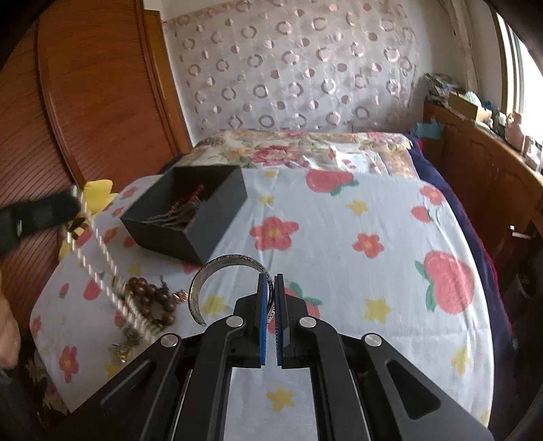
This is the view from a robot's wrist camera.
From where the picture was taken, the spot at (386, 307) is about 15.5 cm away.
From the viewpoint of this photo, the spot at (373, 138) is 104.0 cm away.
As the crow flies, the spot at (228, 152) to the spot at (322, 120) is 114.5 cm.
The camera sees the spot at (322, 120) at a depth of 175.9 cm.
Depth comparison of the spot at (335, 248) and the spot at (204, 132): the farther is the spot at (204, 132).
